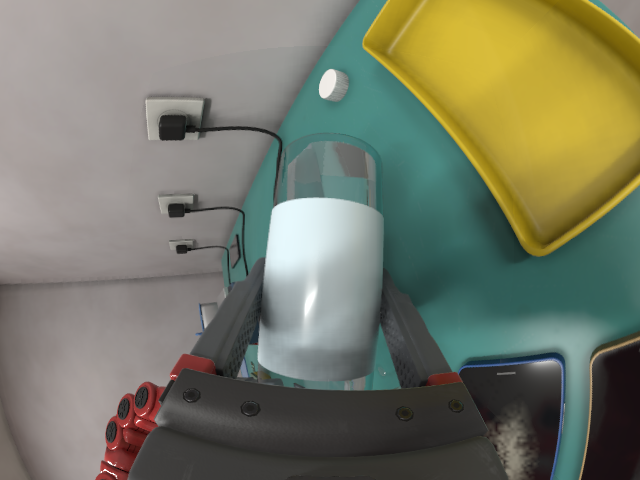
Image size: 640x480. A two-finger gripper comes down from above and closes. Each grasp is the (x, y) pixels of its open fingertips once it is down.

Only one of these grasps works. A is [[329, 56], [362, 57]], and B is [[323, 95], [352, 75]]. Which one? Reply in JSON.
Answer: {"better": "B", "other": "misses"}

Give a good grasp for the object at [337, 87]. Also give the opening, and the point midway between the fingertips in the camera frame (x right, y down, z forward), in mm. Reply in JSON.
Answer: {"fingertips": [[329, 110], [344, 62]], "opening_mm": 56, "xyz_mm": [18, -160, 223]}

